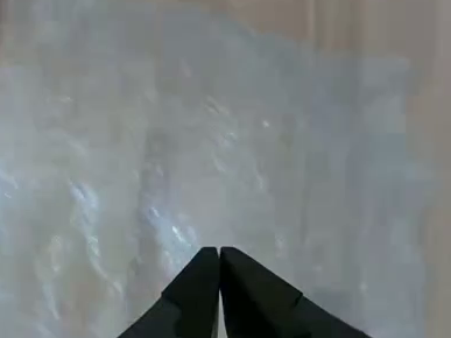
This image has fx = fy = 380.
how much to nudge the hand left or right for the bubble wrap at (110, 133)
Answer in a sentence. The lateral offset of the bubble wrap at (110, 133) from the gripper fingertips is 5.5 cm left.
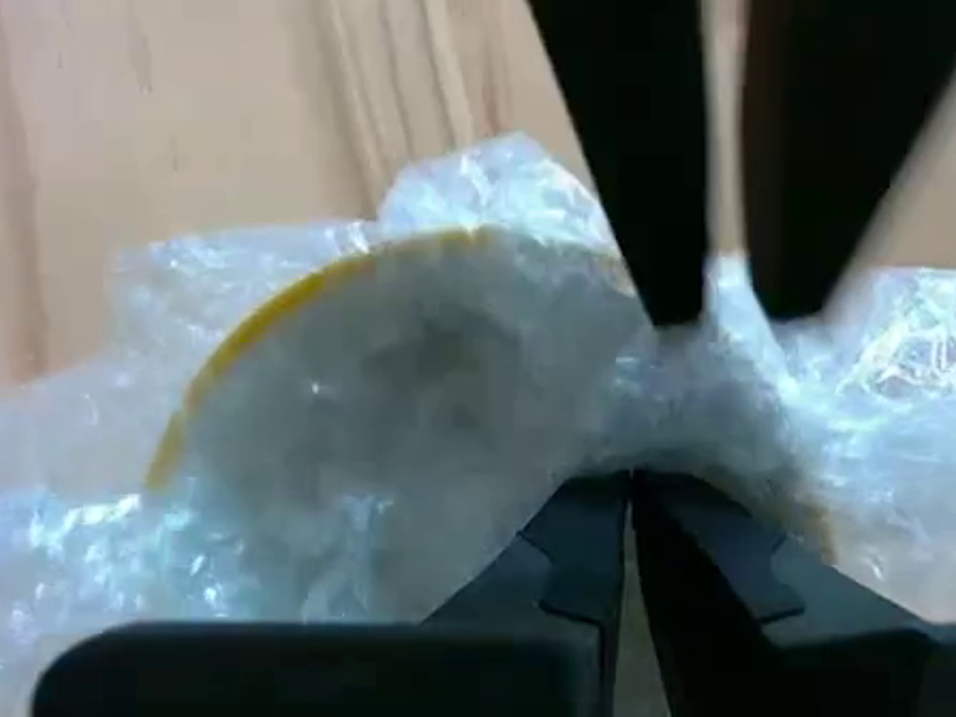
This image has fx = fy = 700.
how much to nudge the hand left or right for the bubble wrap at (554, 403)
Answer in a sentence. The lateral offset of the bubble wrap at (554, 403) from the gripper fingertips is 1.5 cm left.
